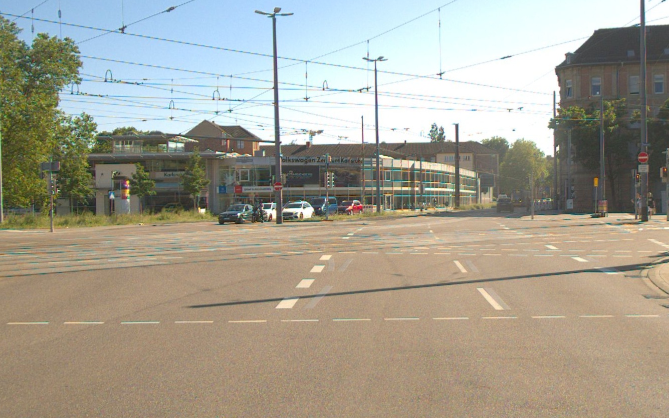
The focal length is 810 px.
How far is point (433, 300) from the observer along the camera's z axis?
12988mm

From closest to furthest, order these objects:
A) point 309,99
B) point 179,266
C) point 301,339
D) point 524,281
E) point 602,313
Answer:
point 301,339 < point 602,313 < point 524,281 < point 179,266 < point 309,99

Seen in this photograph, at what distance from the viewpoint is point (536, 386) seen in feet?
22.4

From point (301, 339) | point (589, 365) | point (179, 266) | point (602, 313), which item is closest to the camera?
point (589, 365)

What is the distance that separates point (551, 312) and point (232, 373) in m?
5.80

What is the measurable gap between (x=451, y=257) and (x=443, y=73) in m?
8.89

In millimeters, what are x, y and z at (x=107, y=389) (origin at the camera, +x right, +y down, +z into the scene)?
(-1890, 1441, 6940)

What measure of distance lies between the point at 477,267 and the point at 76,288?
8.89 metres

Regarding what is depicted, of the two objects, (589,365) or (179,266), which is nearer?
(589,365)

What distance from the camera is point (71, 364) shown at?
8.07m

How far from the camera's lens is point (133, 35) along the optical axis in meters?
20.5

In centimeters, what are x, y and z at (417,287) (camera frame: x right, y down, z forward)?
(155, 139, 1492)

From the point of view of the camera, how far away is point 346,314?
11490 millimetres

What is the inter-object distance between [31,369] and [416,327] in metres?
4.57

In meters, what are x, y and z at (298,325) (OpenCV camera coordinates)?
(-0.46, 1.43, 10.52)

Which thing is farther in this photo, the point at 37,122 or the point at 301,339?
the point at 37,122

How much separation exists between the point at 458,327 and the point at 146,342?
12.4ft

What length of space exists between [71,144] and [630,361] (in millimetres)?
75136

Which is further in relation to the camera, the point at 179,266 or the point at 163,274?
the point at 179,266

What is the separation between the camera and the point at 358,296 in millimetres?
13875

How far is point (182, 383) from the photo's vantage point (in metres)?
7.14

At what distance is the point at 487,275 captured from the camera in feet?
56.1

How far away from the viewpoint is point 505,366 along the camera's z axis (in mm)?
7613
